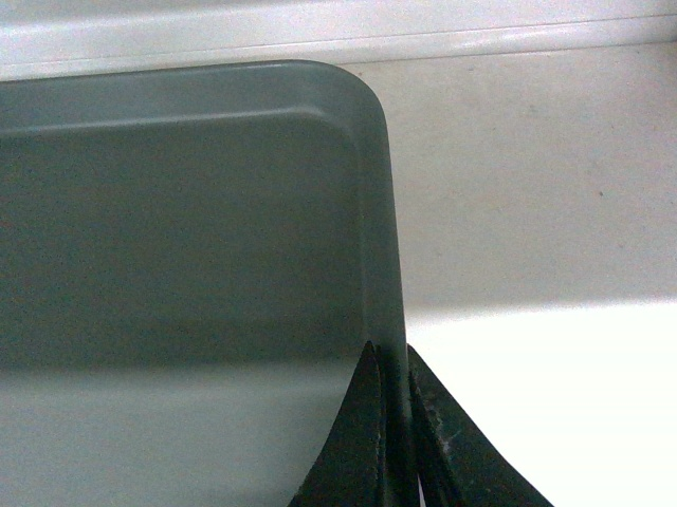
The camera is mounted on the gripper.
Which one is farther, camera-wise: the tray at pixel (181, 233) or the shelf at pixel (529, 190)?

The shelf

Of the two, pixel (113, 361) and pixel (132, 217), which one is farther back?

Pixel (132, 217)

I'd like the distance from the camera to pixel (170, 25). Report lengths in centimetres.

~29.0 centimeters

